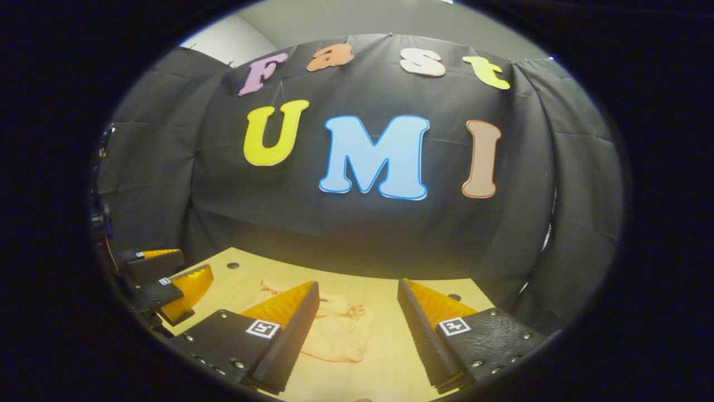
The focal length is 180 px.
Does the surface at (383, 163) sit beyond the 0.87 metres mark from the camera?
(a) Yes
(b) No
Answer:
(b)
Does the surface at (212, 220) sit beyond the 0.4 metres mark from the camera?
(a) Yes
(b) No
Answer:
(a)
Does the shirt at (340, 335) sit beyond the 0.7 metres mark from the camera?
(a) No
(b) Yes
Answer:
(a)
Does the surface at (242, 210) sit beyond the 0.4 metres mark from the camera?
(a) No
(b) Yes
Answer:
(b)
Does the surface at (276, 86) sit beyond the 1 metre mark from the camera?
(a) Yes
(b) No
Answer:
(b)
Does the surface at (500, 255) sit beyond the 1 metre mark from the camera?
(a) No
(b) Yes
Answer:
(a)
